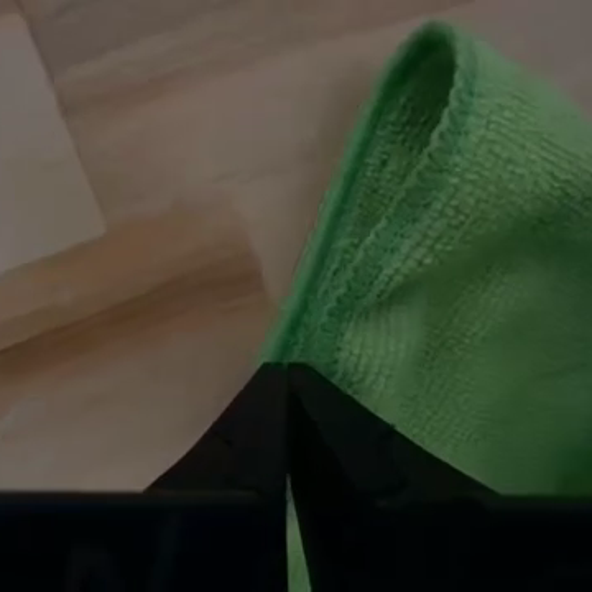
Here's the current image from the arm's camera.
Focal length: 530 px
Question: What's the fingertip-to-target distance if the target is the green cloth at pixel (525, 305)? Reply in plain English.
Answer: About 5.7 centimetres straight-line.

